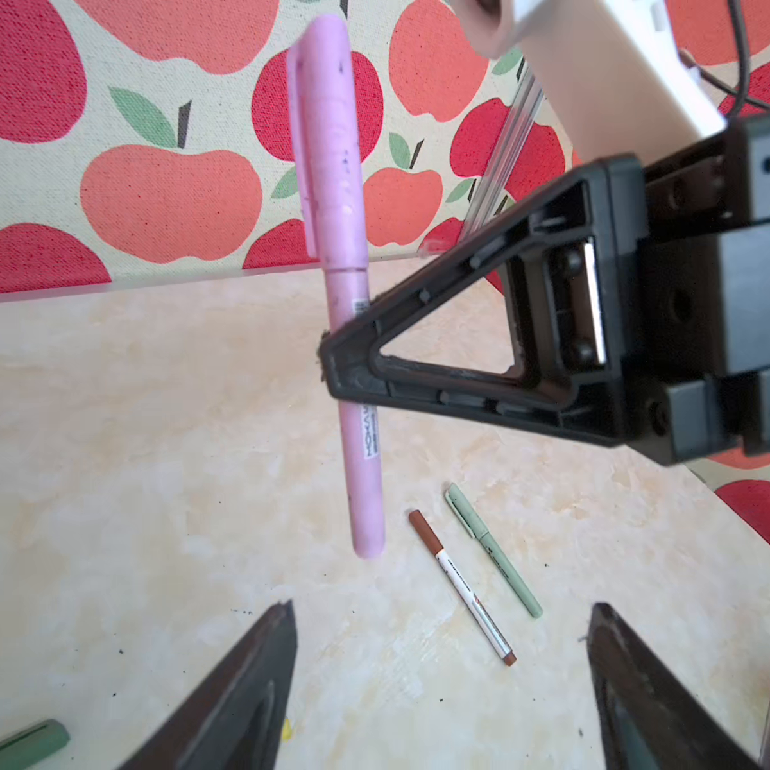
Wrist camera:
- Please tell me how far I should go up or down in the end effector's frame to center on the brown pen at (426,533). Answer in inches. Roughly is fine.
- Go 8 inches down.
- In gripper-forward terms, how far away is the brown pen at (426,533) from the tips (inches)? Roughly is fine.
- 9 inches ahead.
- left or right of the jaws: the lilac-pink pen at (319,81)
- For the lilac-pink pen at (319,81), it's left.
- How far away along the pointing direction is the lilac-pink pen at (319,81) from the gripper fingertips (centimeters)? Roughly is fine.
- The lilac-pink pen at (319,81): 6 centimeters.
